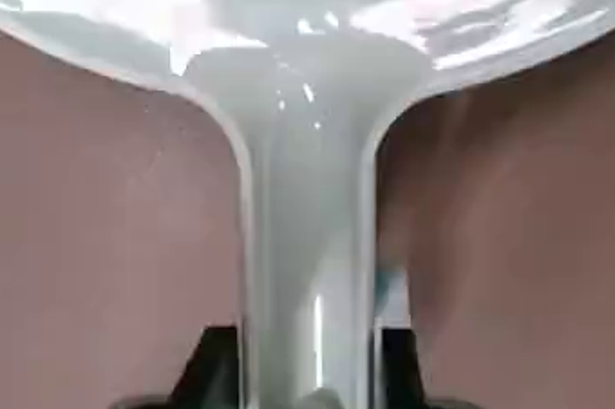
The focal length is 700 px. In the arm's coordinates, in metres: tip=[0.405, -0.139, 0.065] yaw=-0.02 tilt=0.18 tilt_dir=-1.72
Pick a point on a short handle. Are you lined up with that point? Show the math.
Short handle: pixel (310, 290)
Going straight down, the gripper lands at: (311, 364)
Error right in the image ≈ 0.001 m
Error up in the image ≈ 0.023 m
Image right, in the arm's axes = (cos(yaw), sin(yaw)) = (cos(-0.02), sin(-0.02)) = (1.000, -0.020)
Image up, in the arm's axes = (-sin(yaw), cos(yaw)) = (0.020, 1.000)
Move = error right × image right + error up × image up = 0.001 × (1.000, -0.020) + 0.023 × (0.020, 1.000) = (0.001, 0.023) m
Goal = tip + move = (0.405, -0.139) + (0.001, 0.023) = (0.406, -0.116) m
Length of the move = √(0.001² + 0.023²) = 0.023 m
Lined up (within 0.02 m)? 0.023 ≥ 0.02, so no
